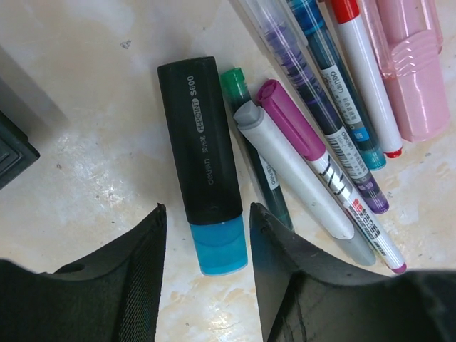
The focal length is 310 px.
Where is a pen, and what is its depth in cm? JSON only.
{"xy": [258, 128], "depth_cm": 12.3}
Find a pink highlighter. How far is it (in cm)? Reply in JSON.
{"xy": [403, 24], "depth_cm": 12.3}
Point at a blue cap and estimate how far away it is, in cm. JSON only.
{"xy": [221, 246], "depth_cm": 15.1}
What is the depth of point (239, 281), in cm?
18.3
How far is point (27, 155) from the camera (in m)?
0.119
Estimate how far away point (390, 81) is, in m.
0.132
